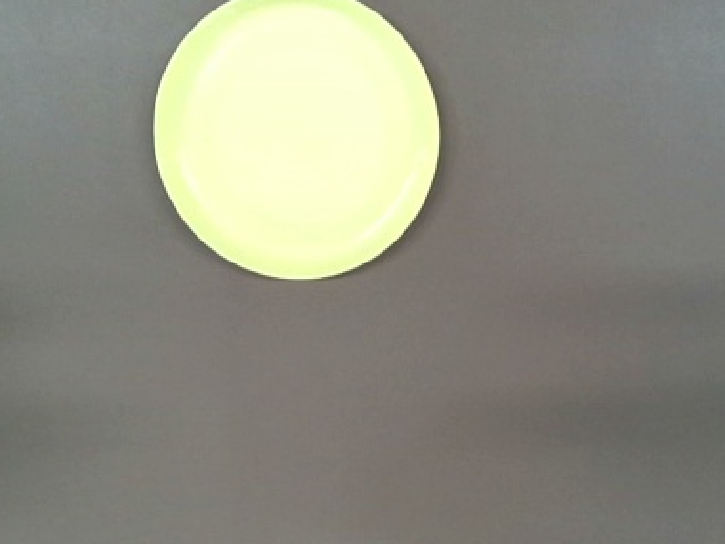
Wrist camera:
Find the depth of the spot at pixel (651, 239).
The camera is 509 millimetres from the spot at pixel (651, 239).

Estimate the distance between the camera and the spot at pixel (73, 543).
That's 552 millimetres.

the depth at the spot at pixel (706, 235)?
It's roughly 508 millimetres from the lens.

The spot at pixel (88, 14) is how far from the camera?
493 millimetres from the camera.

please estimate depth for the spot at pixel (161, 354)
Close to 529 millimetres.

